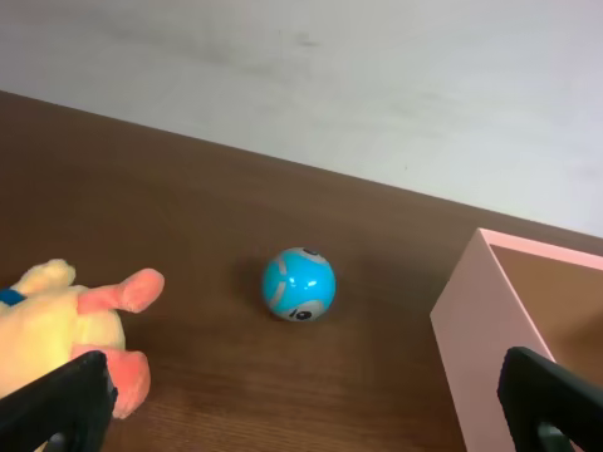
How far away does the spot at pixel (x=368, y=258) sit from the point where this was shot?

Somewhere near 0.447 metres.

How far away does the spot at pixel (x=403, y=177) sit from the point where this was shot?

Somewhere near 0.623 metres.

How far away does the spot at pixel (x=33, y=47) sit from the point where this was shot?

Somewhere near 0.563 metres.

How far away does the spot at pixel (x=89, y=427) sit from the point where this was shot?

Somewhere near 0.087 metres.

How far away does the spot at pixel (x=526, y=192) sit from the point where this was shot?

Somewhere near 0.620 metres.

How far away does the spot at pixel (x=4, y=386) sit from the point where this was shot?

Somewhere near 0.220 metres.

